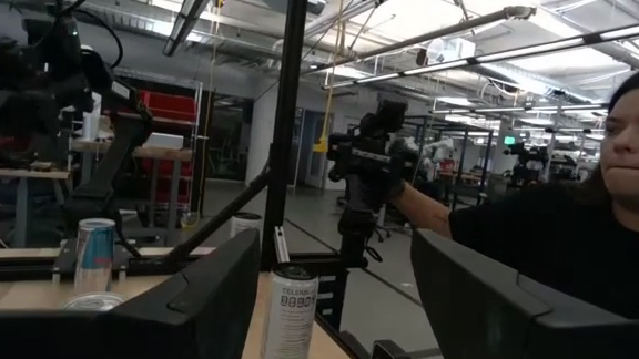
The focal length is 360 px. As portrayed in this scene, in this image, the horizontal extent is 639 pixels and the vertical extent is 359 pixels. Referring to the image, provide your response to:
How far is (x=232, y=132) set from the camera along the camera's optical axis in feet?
16.727

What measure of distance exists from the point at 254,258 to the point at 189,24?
4.552m

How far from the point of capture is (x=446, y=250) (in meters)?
0.089

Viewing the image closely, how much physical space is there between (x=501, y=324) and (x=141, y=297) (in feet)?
0.218

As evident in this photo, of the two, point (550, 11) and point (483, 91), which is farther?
point (483, 91)

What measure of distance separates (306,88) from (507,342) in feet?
16.549

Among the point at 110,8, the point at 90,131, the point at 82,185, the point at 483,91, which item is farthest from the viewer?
the point at 483,91

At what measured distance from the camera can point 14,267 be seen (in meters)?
0.641

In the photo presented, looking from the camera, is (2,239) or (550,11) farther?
(550,11)

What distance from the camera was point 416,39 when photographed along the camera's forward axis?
4.053m

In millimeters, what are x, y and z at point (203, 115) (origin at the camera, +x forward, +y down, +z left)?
(4551, -812, 1482)

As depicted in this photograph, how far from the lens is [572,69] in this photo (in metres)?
4.463

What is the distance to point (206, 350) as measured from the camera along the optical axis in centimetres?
6.3

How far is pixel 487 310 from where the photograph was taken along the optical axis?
2.81 inches

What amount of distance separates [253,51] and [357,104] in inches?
65.65

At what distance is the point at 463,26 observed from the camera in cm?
344.4

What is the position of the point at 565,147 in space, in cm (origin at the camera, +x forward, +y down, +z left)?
(427.2, -37.0, -288.4)

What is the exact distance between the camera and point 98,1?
4.081 metres

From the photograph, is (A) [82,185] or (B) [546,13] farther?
(B) [546,13]

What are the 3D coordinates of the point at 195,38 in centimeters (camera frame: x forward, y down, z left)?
(489.8, -194.0, 170.2)

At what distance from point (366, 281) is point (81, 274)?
301.6cm

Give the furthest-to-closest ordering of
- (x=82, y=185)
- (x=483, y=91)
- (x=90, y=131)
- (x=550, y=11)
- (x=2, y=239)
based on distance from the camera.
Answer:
(x=483, y=91), (x=550, y=11), (x=2, y=239), (x=90, y=131), (x=82, y=185)

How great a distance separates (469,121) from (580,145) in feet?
4.153
